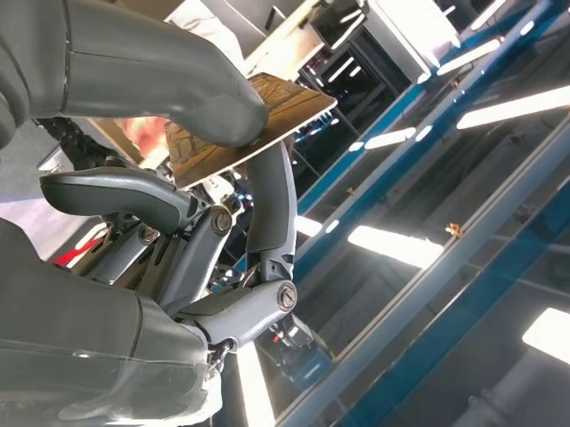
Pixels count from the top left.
What's the range from the camera to the spot at pixel (567,140)?
Options: 2.36 metres | 1.29 metres
Answer: 2.36 metres
The spot at pixel (297,358) further away than the spot at pixel (293,45)?
Options: Yes | No
Answer: No
Which lies at a shorter distance from the camera: the spot at pixel (545,164) or the spot at pixel (296,50)?
Options: the spot at pixel (545,164) | the spot at pixel (296,50)
Answer: the spot at pixel (545,164)
